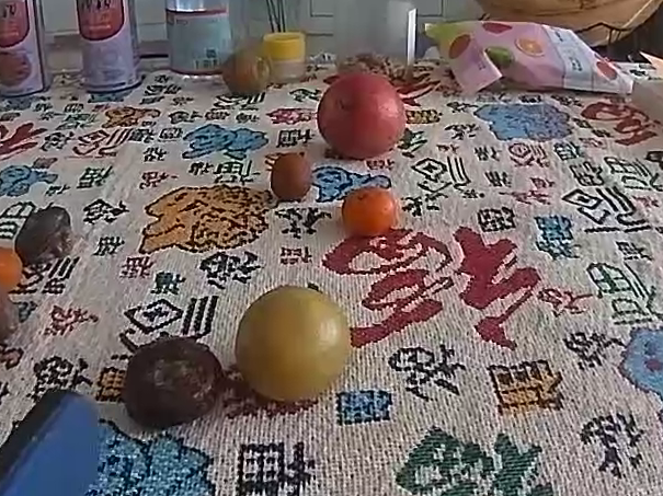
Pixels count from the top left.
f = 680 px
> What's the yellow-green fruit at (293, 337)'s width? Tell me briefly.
The yellow-green fruit at (293, 337): about 48 millimetres.
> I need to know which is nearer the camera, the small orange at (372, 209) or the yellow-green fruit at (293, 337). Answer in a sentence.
That would be the yellow-green fruit.
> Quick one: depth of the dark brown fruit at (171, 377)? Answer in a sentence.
The camera is 270 millimetres from the dark brown fruit at (171, 377).
